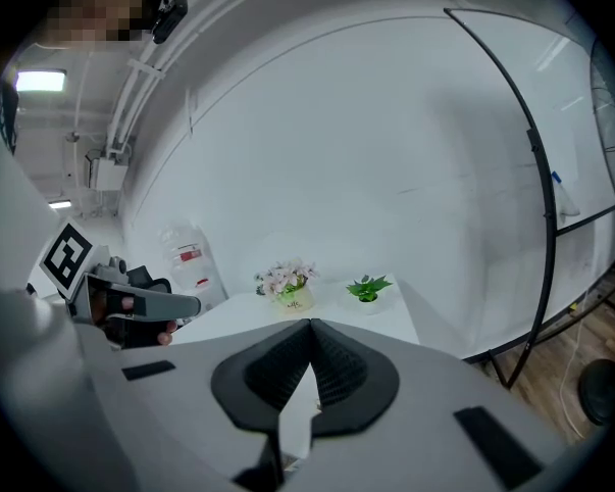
Input: Is the spot at (393, 244) in front of the spot at (383, 290), as seen from the camera? True or false?
Output: false
Input: Does the spot at (381, 220) lie beyond 35 in of the camera? True or false?
Output: false
Input: What's the depth of the spot at (294, 233) in this frame? Answer in a sentence.
Output: The depth is 30.2 in.
Input: At what distance from the camera does the spot at (278, 275) appear? Answer in a sentence.
Output: The depth is 17.8 in.
